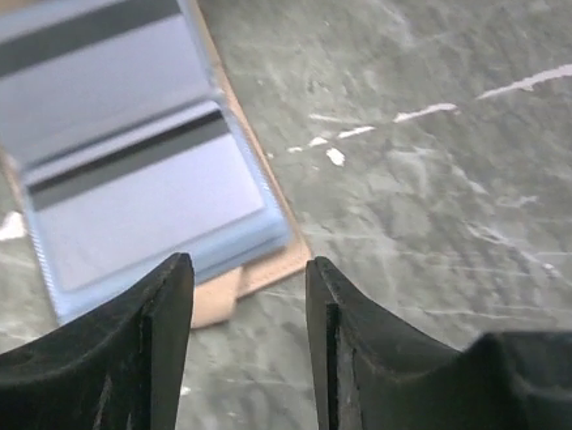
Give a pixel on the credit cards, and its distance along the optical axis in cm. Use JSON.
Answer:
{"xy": [82, 76], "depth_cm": 20.7}

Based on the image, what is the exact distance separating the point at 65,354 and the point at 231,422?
13.9 cm

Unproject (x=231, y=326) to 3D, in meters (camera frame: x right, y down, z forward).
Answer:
(-0.022, 0.045, 0.211)

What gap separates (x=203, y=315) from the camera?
0.687 ft

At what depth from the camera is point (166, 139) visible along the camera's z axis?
214 mm

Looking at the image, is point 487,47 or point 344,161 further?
point 487,47

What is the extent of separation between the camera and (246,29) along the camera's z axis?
0.799 feet

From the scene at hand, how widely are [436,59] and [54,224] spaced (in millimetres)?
190

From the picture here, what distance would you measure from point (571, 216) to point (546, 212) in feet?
0.039

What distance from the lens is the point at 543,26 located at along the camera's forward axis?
259 mm

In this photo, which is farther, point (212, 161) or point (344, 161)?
point (344, 161)

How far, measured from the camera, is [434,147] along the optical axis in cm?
23.8

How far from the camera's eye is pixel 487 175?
9.34 inches

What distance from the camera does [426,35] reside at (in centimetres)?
25.2

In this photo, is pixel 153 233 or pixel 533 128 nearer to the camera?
pixel 153 233

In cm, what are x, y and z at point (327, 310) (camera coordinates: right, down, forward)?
(0.8, 1.8, 9.9)

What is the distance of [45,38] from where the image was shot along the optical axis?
200 mm

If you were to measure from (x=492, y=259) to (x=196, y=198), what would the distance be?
131 millimetres
